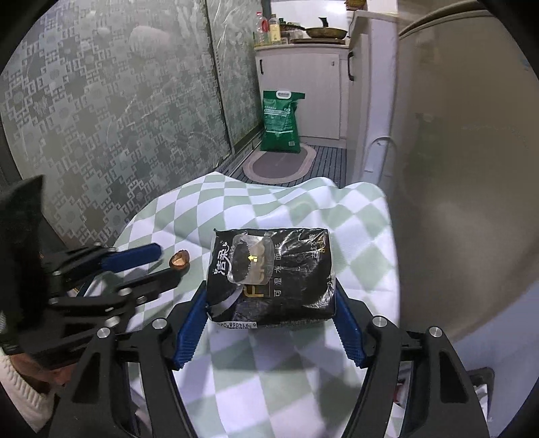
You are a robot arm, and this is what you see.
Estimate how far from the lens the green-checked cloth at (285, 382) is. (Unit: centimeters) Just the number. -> 10.2
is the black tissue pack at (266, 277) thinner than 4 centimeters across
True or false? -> false
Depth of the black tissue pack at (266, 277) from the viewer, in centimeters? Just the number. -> 9.9
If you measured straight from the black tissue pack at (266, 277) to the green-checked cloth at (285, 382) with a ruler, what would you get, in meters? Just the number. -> 0.073
